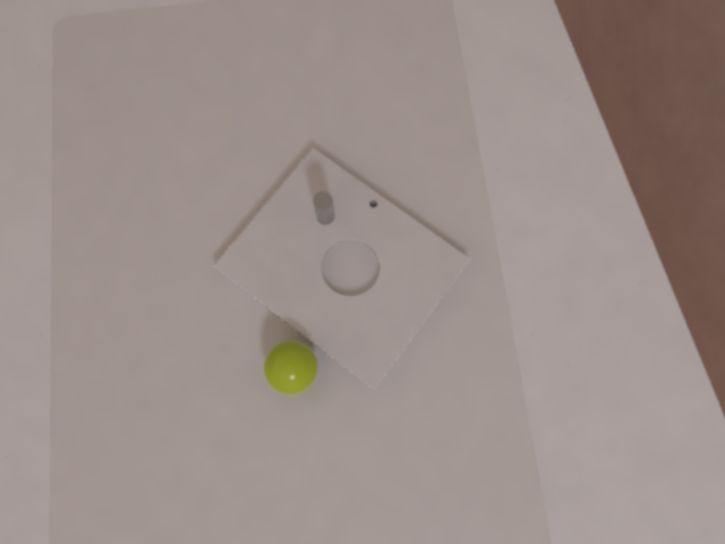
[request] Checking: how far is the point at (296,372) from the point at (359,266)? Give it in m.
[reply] 0.102 meters
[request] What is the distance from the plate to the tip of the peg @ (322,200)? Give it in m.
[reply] 0.036 meters
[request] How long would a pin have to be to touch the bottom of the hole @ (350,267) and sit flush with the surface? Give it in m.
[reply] 0.006 meters
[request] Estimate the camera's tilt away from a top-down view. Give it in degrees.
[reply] 14°
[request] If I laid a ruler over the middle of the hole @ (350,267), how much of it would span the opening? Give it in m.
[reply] 0.046 meters
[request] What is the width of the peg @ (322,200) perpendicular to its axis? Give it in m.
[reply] 0.015 meters
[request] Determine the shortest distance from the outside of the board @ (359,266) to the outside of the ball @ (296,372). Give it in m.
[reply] 0.006 meters
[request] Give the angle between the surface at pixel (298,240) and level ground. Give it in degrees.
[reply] 0°
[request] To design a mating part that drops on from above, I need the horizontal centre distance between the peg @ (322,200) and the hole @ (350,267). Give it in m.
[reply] 0.047 meters
